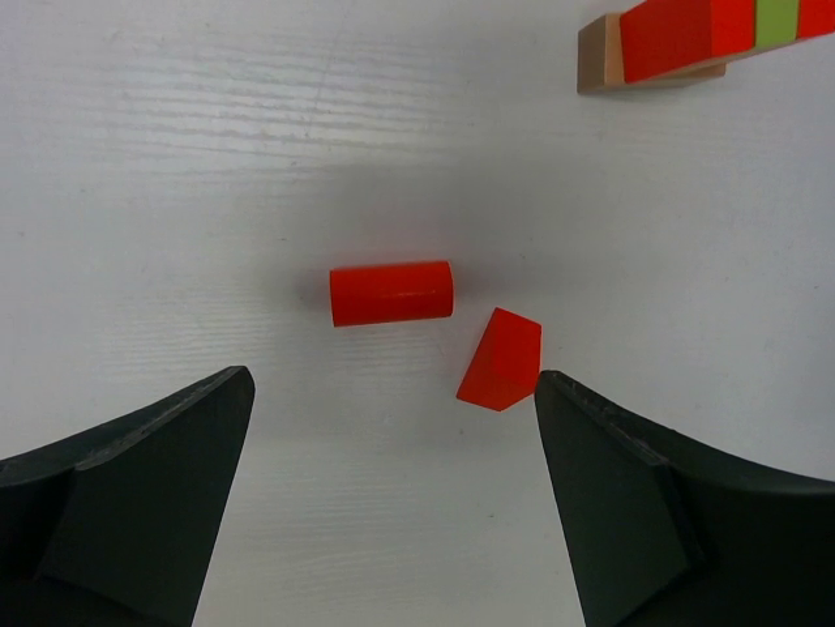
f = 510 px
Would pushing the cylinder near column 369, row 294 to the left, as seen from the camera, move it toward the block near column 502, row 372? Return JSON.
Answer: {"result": "no"}
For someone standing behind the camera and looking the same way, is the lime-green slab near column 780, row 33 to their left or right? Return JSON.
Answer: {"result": "right"}
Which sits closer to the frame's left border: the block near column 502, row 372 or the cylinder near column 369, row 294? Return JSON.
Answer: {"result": "the cylinder"}
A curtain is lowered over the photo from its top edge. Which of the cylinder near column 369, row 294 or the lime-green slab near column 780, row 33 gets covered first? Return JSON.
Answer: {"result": "the lime-green slab"}
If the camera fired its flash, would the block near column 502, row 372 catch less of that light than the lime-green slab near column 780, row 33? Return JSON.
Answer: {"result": "yes"}
